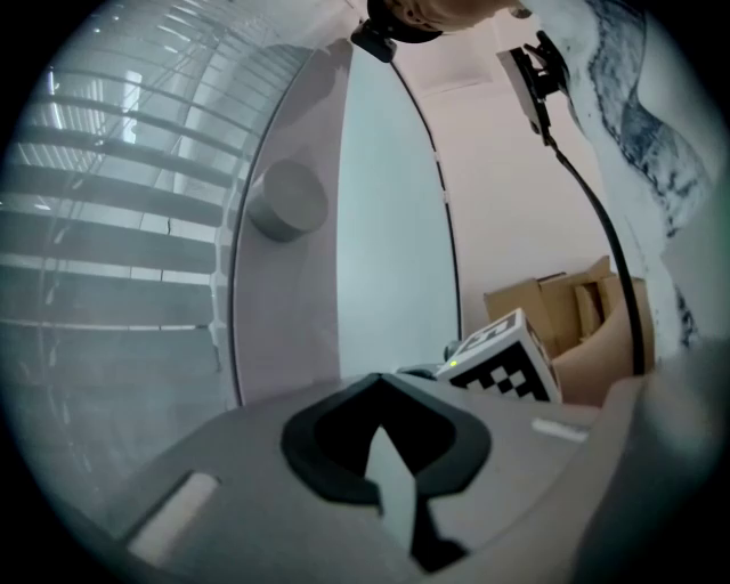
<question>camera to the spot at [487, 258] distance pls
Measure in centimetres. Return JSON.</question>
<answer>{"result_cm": 85.6}</answer>
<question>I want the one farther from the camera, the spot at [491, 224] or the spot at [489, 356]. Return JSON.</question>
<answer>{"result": "spot at [491, 224]"}</answer>
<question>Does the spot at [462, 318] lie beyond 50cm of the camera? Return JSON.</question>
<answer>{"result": true}</answer>
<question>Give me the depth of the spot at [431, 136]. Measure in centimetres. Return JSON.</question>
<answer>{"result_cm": 84.0}</answer>
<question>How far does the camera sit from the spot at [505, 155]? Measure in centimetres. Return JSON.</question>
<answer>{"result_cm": 81.9}</answer>
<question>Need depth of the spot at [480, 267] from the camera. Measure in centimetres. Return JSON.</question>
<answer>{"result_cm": 87.0}</answer>
